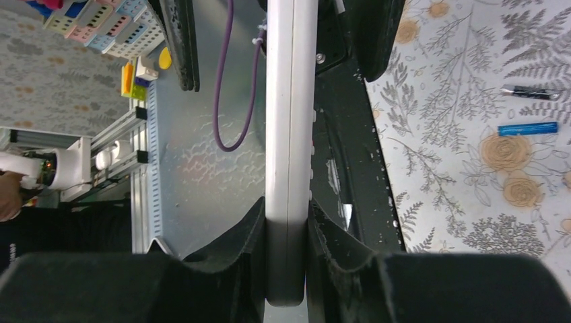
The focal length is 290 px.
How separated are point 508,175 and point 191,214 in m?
0.48

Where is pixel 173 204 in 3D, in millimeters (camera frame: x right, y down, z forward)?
(-228, 78, 578)

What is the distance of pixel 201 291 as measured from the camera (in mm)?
39

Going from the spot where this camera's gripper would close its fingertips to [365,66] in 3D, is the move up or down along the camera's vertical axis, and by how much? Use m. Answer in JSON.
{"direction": "up", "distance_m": 0.064}

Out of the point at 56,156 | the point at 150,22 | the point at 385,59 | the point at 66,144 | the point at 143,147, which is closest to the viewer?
the point at 385,59

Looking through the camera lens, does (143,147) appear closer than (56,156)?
Yes

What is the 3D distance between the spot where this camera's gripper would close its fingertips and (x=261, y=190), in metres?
0.30

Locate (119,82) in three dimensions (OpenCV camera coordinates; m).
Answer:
(-1.174, -0.574, 2.010)

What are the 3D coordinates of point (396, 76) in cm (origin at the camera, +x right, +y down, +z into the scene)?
(13.0, -10.6, 34.6)

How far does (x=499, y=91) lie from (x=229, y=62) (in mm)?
411

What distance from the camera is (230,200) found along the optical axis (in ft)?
1.59

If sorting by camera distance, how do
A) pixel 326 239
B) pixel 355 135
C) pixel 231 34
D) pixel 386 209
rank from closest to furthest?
pixel 326 239
pixel 386 209
pixel 355 135
pixel 231 34

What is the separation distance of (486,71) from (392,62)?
0.325ft

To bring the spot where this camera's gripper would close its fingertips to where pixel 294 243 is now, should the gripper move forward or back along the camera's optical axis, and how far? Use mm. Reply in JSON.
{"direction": "back", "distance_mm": 39}

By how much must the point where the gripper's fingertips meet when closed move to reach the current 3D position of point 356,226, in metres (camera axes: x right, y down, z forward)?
(0.084, 0.057, 0.206)

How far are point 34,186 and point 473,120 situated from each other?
951mm

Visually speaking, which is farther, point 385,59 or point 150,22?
point 150,22

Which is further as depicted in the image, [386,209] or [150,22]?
[150,22]

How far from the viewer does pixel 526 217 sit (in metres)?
0.26

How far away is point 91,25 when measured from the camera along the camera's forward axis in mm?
587

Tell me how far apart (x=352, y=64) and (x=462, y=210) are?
22.0 centimetres

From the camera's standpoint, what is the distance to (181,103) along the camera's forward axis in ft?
1.98

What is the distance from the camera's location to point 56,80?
1.75m

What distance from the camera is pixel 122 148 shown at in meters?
0.70

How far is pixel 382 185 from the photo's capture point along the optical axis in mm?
343

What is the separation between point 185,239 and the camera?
1.786 ft

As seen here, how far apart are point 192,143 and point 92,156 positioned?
0.43m
